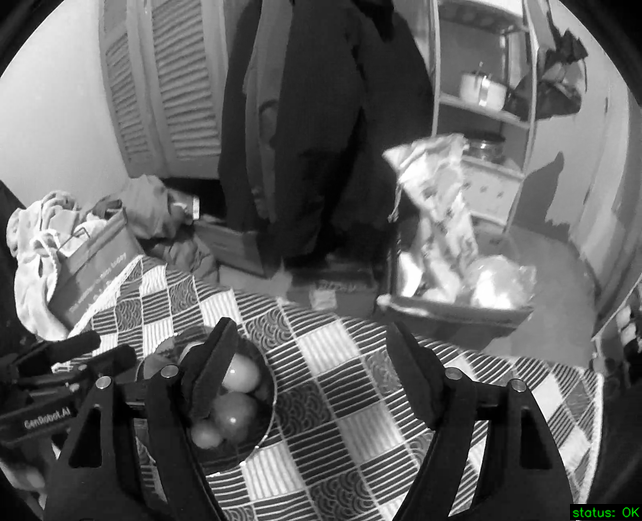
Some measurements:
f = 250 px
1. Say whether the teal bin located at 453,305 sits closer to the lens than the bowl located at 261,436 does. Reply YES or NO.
NO.
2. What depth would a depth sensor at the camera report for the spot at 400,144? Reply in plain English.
That's 18.5 inches.
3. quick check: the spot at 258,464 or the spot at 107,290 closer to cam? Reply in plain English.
The spot at 258,464.
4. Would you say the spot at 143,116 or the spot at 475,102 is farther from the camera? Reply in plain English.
The farther one is the spot at 143,116.
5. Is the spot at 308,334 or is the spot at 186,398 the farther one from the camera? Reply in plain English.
The spot at 308,334.
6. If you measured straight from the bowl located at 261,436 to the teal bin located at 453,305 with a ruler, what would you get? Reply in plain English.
I get 16.0 inches.
